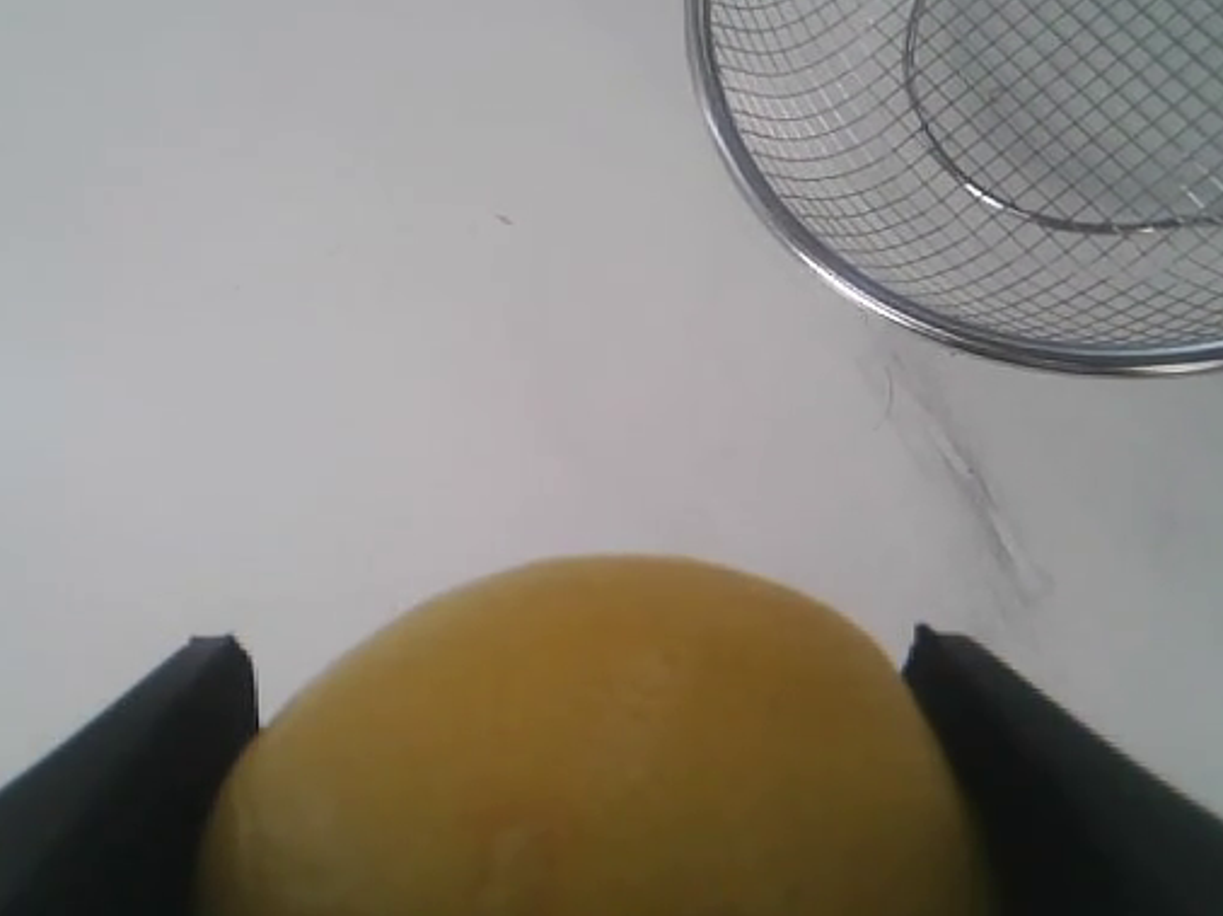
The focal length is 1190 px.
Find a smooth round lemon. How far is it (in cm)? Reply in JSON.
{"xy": [607, 796], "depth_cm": 8.1}
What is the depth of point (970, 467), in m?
0.309
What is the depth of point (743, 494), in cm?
32.6
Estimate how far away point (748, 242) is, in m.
0.340
